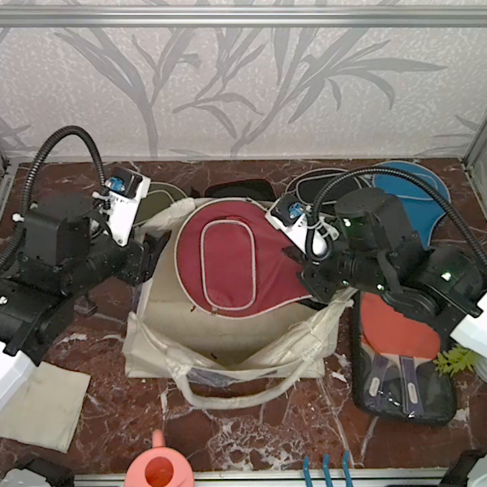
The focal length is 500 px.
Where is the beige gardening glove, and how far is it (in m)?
(54, 396), 0.866 m
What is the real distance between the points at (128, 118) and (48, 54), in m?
0.230
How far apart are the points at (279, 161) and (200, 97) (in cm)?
26.0
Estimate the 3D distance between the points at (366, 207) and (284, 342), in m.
0.267
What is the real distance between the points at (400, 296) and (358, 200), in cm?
11.3
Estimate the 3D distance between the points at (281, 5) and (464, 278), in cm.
67.5
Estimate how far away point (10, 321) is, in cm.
47.9
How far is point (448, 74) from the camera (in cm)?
109.7
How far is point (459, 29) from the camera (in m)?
1.014
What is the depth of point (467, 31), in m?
1.014
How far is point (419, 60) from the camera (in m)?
1.068
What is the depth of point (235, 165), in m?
1.236
